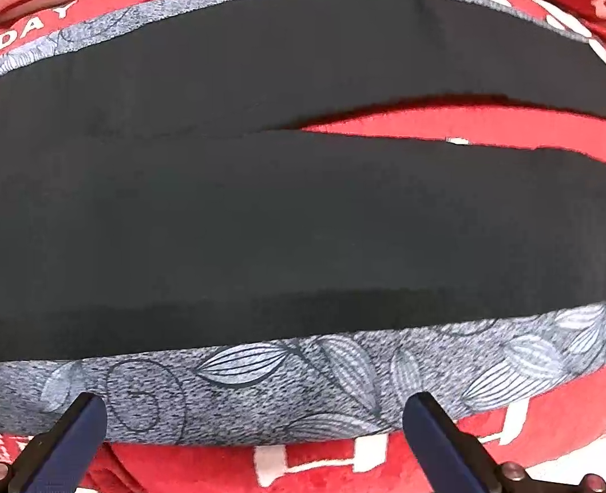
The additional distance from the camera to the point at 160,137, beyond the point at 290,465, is 25mm.
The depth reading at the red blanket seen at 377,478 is 165mm.
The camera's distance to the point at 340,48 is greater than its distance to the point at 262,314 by 45mm.
